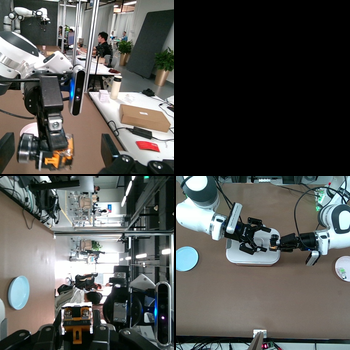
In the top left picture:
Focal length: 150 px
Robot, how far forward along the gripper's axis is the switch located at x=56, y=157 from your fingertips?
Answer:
Around 7.5 cm.
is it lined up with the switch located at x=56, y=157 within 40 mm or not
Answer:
No.
